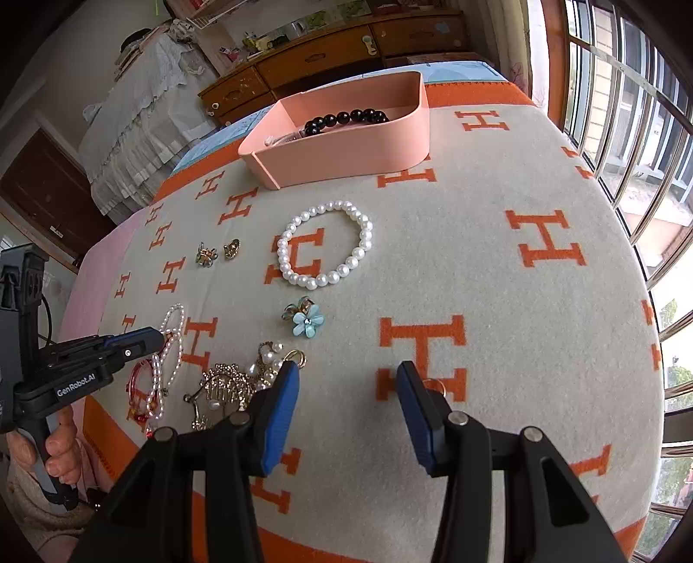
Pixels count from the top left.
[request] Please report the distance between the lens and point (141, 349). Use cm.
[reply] 16.7 cm
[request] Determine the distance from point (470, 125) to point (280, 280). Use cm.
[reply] 22.4 cm
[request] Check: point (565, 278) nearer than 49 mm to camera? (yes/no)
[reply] no
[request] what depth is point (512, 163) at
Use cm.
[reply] 16.0 cm
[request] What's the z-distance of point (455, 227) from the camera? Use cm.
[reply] 15.4 cm
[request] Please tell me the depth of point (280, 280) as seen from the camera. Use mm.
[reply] 185 mm
